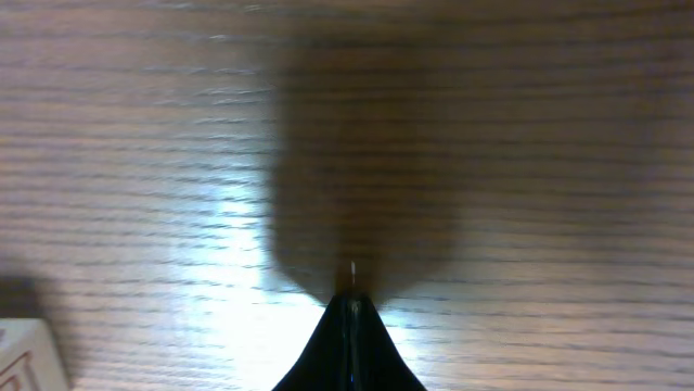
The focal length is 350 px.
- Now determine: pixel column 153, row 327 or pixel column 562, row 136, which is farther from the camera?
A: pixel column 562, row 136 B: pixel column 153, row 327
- B
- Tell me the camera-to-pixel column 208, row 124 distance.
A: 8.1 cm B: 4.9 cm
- A
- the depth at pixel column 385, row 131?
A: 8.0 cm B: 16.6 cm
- A
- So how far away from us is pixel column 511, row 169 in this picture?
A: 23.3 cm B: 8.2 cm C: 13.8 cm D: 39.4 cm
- B
